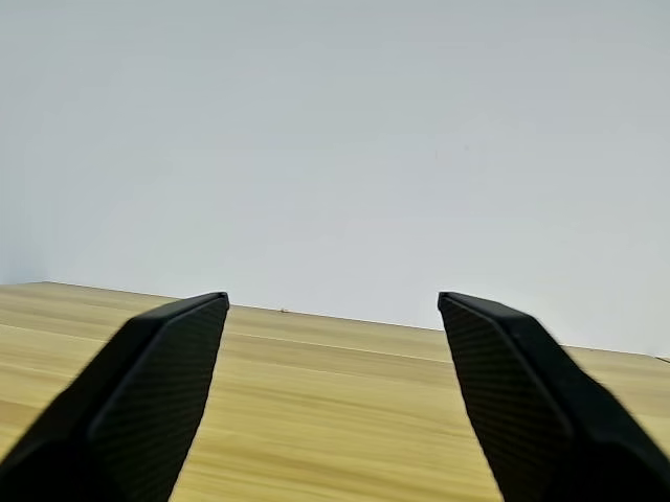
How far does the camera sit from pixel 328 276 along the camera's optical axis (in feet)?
2.62

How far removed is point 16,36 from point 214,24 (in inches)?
23.18

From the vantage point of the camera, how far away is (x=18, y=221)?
0.91 m

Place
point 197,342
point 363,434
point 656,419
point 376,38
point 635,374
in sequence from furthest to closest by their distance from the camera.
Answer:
point 376,38 → point 635,374 → point 656,419 → point 363,434 → point 197,342

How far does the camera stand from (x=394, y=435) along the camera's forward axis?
0.31 meters

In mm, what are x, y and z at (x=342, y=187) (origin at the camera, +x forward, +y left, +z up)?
(759, -16, 197)

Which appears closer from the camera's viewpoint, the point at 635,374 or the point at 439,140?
the point at 635,374

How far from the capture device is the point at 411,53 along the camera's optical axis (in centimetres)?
69.2

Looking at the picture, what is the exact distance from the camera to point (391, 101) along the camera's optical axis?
714 mm

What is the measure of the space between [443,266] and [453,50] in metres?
0.47

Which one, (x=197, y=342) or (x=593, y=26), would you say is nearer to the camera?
(x=197, y=342)

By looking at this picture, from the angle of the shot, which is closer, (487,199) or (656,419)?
(656,419)

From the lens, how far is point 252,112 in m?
0.76

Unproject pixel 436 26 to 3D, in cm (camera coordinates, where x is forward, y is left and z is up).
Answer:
(67.6, -21.3, 51.8)

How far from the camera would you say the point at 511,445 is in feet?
0.22

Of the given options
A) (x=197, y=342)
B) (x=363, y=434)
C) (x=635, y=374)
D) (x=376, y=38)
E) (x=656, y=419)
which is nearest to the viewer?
(x=197, y=342)

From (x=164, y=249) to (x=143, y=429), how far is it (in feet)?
2.95

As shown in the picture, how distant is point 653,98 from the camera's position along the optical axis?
63.7 cm

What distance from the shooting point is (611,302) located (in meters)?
0.71

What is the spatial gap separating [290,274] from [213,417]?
51.0 centimetres

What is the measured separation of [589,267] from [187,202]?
3.175 ft

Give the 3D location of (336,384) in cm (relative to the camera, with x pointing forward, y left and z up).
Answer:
(42.2, -0.1, -15.2)

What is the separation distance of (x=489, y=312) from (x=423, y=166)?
0.71m
